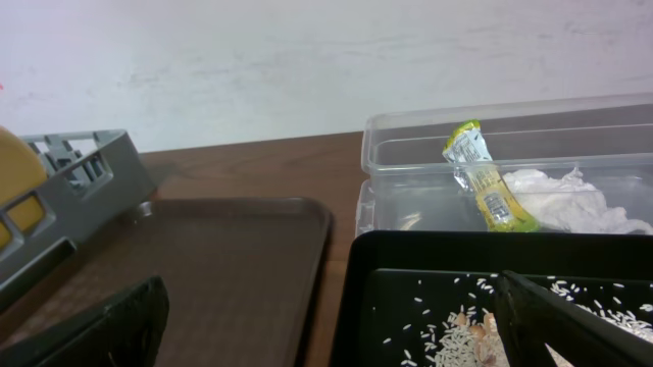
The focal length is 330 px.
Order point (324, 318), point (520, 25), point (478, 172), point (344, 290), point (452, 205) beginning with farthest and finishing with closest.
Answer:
point (520, 25), point (452, 205), point (478, 172), point (324, 318), point (344, 290)

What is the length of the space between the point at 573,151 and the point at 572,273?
156 millimetres

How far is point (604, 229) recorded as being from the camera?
29.6 cm

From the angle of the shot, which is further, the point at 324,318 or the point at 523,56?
the point at 523,56

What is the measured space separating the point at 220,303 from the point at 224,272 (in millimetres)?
40

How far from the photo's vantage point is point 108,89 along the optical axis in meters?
0.616

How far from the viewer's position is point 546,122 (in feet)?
1.184

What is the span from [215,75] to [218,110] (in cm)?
6.4

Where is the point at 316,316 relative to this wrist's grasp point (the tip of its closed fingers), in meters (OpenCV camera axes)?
(-0.006, 0.082, 0.191)

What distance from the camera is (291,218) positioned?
41.2 centimetres

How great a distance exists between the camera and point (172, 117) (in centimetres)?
63.5

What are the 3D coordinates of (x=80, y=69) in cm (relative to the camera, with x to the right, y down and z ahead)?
(-44.8, -20.7, 60.3)

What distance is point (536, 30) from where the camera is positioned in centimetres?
51.0

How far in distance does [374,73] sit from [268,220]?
31.7 cm

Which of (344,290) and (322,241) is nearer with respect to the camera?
(344,290)

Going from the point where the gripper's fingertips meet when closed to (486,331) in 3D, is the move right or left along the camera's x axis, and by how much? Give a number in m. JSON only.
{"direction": "right", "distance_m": 0.123}

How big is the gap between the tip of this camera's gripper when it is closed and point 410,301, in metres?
0.214

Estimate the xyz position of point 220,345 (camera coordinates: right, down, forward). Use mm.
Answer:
(-85, 136, 273)

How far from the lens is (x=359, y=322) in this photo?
0.895 feet

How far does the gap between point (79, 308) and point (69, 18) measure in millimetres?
503

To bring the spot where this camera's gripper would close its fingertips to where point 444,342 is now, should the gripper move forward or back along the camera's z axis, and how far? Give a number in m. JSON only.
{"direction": "forward", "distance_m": 0.153}

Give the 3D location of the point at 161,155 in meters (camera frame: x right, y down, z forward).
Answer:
(-0.319, -0.053, 0.650)

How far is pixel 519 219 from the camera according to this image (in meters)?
0.310

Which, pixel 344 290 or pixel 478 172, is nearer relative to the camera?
pixel 344 290

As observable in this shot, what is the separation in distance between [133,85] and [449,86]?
56.9 cm

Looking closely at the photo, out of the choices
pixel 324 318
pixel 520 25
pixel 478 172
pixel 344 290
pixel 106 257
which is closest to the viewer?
pixel 344 290

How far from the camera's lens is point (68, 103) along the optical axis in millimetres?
638
